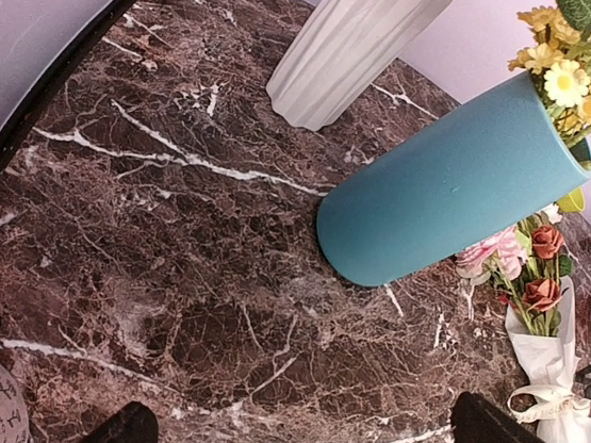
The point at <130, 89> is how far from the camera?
11 in
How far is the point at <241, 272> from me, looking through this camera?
11 in
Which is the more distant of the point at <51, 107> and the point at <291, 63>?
the point at <291, 63>
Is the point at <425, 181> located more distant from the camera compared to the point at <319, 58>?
no
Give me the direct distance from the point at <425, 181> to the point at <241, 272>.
6 in
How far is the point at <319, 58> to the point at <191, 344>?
10 in
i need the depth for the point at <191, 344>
9 in
